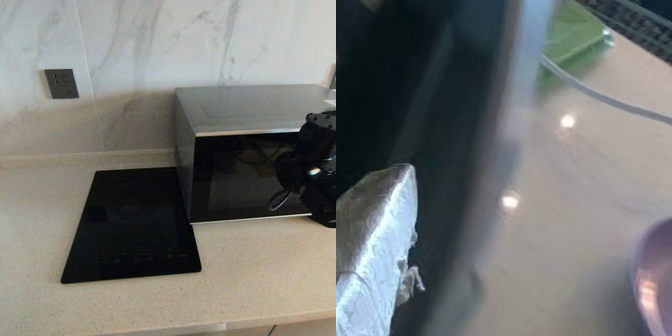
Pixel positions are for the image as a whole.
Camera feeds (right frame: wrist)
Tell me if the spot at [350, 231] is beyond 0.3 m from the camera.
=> Nope.
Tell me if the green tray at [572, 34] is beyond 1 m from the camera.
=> Nope.
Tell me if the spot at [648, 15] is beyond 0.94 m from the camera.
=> Yep.
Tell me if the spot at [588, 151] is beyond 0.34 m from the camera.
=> Yep.
